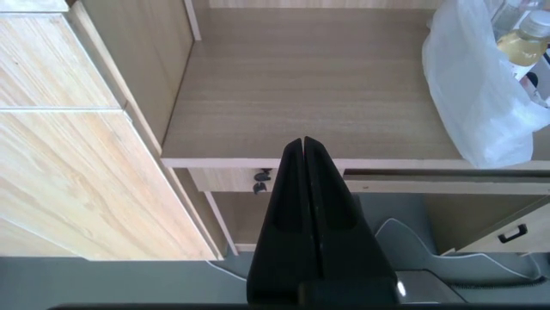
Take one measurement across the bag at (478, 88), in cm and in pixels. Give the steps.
Actual size ≈ 32.6 cm
Endpoints: (434, 16), (523, 162)
Size in the image = √((523 - 434)² + (162 - 16)²) = 171 px
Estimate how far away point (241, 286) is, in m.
1.069
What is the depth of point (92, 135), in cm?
44.9
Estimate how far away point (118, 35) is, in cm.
36.4
